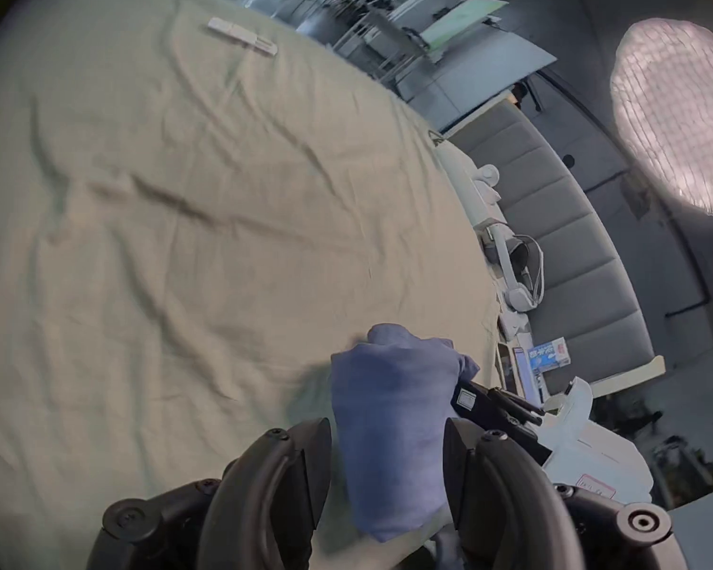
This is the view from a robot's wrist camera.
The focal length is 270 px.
[INFO] the spot at <447, 133> behind the spot at <299, 179> (depth): 79.5 cm
[INFO] the spot at <345, 535> → the spot at <390, 496> length: 6.1 cm
[INFO] distance camera to the spot at <450, 200>: 62.7 cm
[INFO] measured depth of the spot at <400, 187>: 45.7 cm
